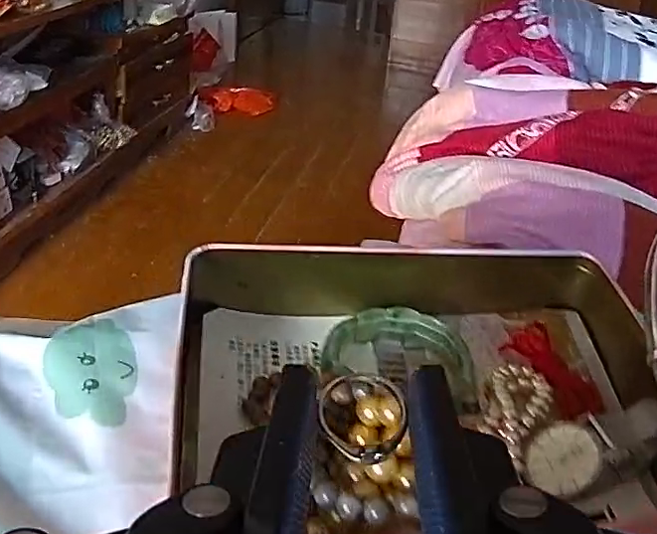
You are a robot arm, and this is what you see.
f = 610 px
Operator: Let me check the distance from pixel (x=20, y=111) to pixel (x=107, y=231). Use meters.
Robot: 0.396
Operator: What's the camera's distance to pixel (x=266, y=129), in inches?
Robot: 84.0
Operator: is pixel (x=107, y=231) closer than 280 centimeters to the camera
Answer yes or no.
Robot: yes
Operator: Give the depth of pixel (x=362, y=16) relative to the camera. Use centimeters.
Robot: 377.4
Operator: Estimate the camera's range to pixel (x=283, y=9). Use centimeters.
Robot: 370.4
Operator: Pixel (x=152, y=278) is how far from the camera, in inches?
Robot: 52.9
